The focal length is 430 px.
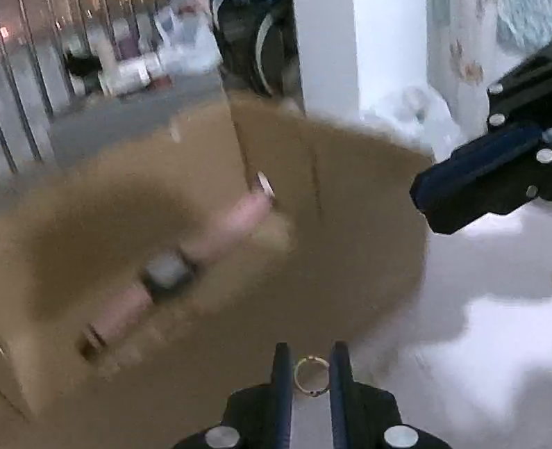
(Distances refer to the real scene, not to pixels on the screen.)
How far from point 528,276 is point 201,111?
0.991 feet

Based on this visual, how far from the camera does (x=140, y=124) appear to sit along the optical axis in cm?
113.5

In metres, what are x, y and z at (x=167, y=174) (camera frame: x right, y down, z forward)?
(-0.094, -0.043, 0.359)

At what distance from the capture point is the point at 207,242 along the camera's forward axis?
35.7 cm

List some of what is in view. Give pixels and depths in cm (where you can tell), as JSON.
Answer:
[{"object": "pink-strapped watch", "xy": [171, 275], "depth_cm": 32.4}, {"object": "open cardboard box", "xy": [351, 199]}, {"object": "small gold ring", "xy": [311, 374]}]

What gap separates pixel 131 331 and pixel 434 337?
0.717 ft

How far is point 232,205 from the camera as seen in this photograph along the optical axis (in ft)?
1.347

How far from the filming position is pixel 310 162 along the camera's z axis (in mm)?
335

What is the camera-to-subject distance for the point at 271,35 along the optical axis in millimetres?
1638

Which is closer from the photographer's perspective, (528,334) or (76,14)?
(528,334)

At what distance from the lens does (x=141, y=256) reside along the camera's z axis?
0.366 m

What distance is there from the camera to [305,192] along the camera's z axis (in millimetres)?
359

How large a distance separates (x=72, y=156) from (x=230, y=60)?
0.831 metres

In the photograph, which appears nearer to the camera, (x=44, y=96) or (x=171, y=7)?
(x=171, y=7)

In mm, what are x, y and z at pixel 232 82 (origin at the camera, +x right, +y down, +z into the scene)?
(-191, -612, 1765)

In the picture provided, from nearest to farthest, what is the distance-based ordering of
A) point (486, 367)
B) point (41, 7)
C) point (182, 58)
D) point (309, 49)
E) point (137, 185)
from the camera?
point (486, 367) → point (137, 185) → point (182, 58) → point (309, 49) → point (41, 7)

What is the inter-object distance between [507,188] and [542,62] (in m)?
0.081

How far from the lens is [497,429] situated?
7.78 inches
